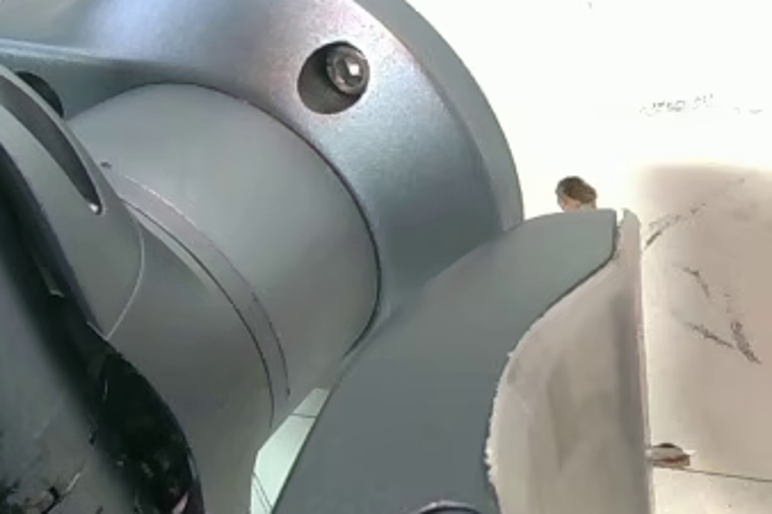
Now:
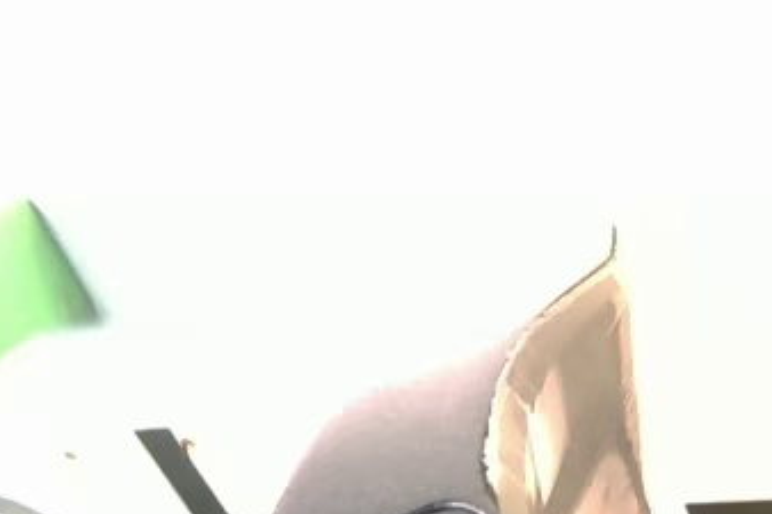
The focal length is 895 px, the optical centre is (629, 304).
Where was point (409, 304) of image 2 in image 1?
out of view
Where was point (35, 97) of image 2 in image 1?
out of view
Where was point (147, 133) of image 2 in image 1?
out of view
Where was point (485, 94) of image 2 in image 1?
out of view
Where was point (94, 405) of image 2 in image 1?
out of view
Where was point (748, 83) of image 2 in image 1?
out of view
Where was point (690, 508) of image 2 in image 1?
out of view
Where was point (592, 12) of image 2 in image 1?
out of view
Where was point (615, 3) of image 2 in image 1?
out of view
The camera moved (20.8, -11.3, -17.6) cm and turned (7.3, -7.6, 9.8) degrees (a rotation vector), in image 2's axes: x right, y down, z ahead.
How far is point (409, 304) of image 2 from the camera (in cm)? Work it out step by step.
In image 1: out of view, so can't triangulate
Depth by eye ≈ 23.6 cm
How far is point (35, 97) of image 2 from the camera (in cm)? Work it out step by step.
In image 1: out of view, so can't triangulate
Depth by eye ≈ 23.8 cm
